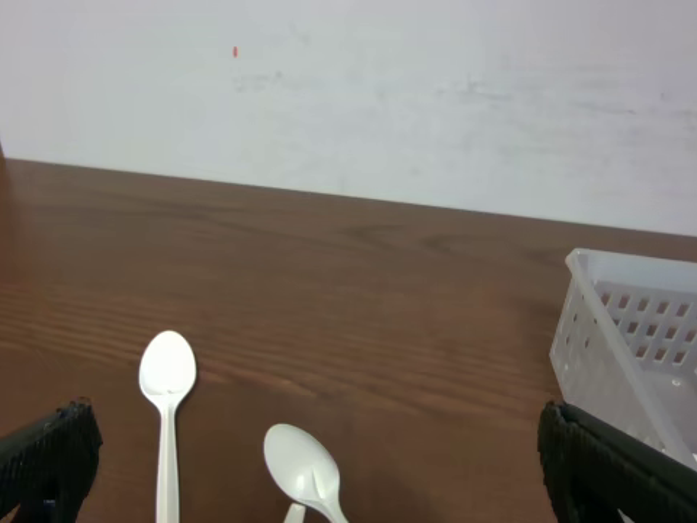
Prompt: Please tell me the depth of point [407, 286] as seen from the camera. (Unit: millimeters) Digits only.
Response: 447

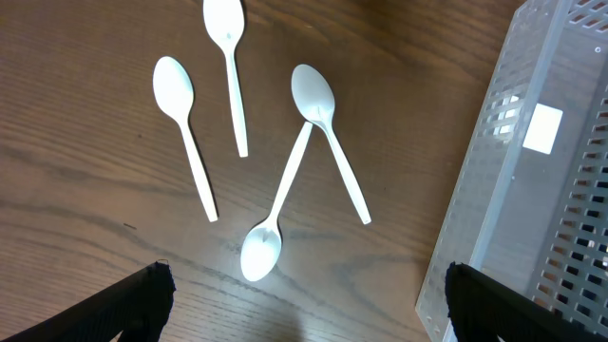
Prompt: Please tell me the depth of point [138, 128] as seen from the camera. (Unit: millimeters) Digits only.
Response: 303

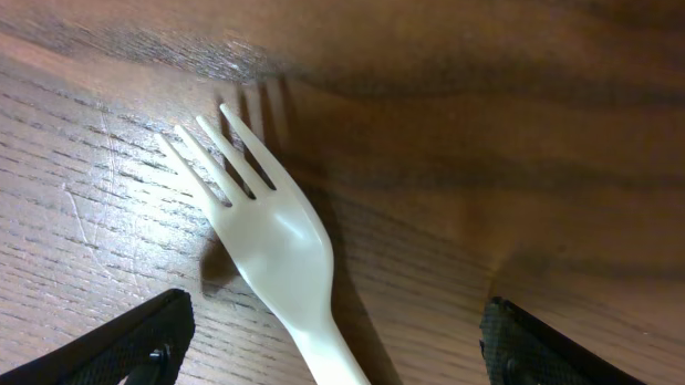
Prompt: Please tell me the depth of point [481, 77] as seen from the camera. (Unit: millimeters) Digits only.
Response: 77

